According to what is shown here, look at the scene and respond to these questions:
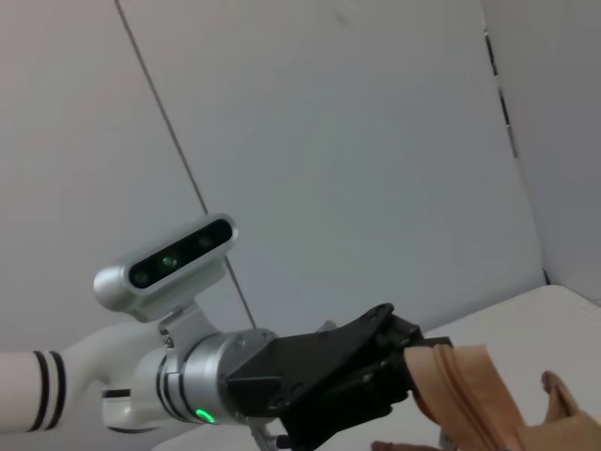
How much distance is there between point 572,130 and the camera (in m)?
0.646

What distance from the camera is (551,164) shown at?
70.7 cm

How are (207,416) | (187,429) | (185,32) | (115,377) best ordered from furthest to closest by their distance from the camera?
(187,429)
(185,32)
(115,377)
(207,416)

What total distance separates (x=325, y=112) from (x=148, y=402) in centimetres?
43.2

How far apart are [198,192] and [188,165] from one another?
0.035 m

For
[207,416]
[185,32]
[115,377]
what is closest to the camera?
[207,416]

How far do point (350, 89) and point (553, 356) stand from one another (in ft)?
1.296

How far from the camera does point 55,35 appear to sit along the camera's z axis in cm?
63.1

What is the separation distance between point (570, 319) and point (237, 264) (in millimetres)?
426

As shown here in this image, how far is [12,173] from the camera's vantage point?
0.660m

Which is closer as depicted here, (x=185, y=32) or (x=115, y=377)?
(x=115, y=377)

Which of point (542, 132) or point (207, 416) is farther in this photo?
point (542, 132)

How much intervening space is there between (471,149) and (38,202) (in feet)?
1.784

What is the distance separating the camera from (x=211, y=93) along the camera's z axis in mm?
676

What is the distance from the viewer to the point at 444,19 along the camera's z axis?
0.702 metres

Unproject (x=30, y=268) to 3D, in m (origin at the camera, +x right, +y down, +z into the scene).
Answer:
(-0.332, 0.050, 0.691)

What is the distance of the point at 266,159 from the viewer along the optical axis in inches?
27.92

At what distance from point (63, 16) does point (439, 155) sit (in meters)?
0.477

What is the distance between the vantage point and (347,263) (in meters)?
0.764

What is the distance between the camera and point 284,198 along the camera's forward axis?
727 mm

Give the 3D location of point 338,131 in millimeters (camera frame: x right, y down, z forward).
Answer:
(40, -121, 716)

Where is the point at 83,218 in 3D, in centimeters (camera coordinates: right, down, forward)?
(-26.8, -1.0, 68.7)

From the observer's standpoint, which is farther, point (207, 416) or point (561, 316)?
point (561, 316)
